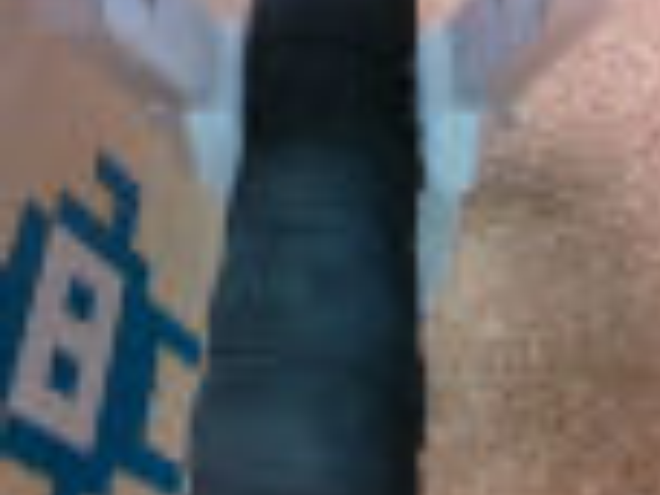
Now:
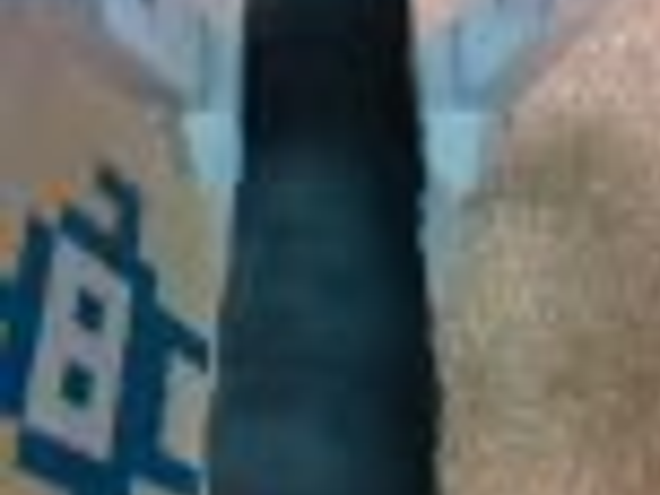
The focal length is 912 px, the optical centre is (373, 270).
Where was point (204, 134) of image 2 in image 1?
moved
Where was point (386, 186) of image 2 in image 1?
moved
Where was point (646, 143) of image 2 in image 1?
out of view
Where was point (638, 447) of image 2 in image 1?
out of view
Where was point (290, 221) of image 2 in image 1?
moved
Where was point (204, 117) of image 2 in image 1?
moved
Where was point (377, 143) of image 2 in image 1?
moved
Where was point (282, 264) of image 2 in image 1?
moved
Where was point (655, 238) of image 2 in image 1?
out of view
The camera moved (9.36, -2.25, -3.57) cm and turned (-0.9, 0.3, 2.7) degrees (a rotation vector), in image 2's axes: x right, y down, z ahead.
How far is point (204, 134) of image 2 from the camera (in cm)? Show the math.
Match in image 1: it moved, so can't triangulate
Estimated depth ≈ 14.2 cm
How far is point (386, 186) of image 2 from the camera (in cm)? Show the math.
Match in image 1: it moved, so can't triangulate
Estimated depth ≈ 14.7 cm
